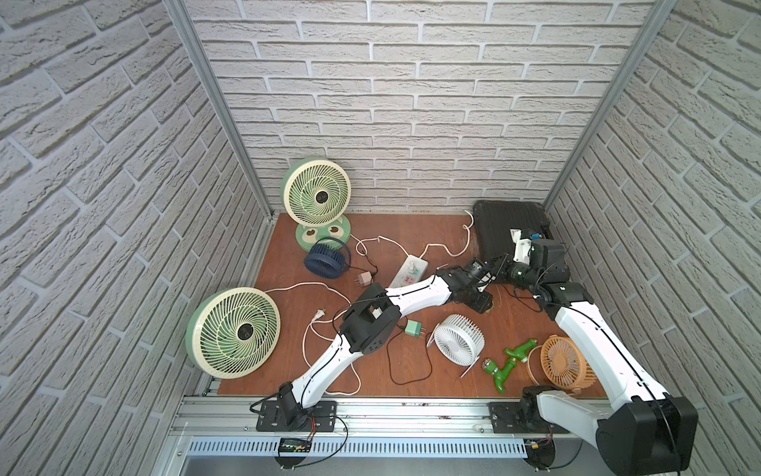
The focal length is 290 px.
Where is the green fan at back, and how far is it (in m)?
(316, 190), 0.930 m
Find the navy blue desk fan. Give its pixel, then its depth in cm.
(324, 260), 92.9 cm
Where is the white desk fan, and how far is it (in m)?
(458, 340), 0.767 m
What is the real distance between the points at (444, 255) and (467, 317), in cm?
32.4
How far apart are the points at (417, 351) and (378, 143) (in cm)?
70.7
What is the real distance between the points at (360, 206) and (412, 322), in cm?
56.8
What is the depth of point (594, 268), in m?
0.95
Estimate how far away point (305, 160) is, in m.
0.90
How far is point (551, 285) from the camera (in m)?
0.58
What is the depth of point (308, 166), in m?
0.89
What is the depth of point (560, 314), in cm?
54.8
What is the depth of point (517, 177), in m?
1.13
